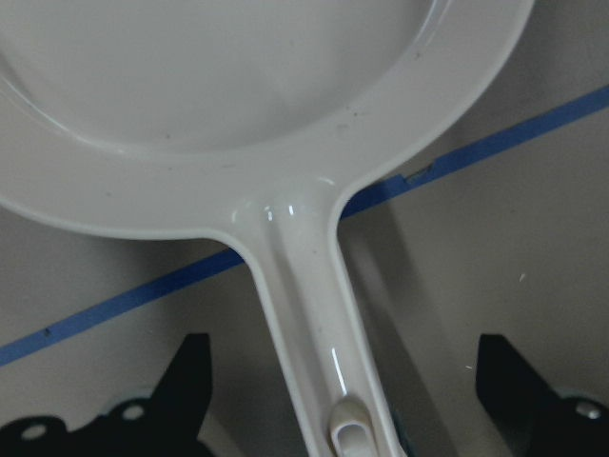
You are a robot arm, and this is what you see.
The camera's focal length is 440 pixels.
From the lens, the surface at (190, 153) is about 7.6 in away.
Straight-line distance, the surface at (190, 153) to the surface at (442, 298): 5.7 in.
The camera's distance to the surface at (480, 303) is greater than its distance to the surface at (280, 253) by 2.9 in.
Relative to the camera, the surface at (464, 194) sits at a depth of 8.5 in.
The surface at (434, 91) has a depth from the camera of 6.7 in.
